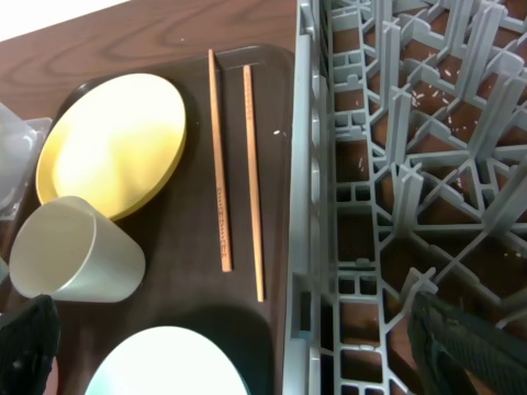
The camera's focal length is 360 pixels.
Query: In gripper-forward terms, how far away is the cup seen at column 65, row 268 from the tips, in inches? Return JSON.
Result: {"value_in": 5.9}
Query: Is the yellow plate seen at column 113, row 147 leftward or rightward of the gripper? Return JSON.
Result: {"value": "left"}
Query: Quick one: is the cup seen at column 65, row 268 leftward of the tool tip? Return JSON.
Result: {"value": true}
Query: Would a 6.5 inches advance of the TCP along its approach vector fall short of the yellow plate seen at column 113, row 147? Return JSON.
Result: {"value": true}
